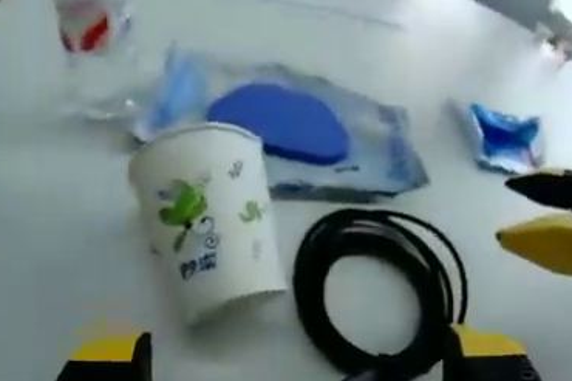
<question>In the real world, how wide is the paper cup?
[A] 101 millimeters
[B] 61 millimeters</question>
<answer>B</answer>
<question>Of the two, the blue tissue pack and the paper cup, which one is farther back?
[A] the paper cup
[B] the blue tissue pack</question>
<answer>B</answer>
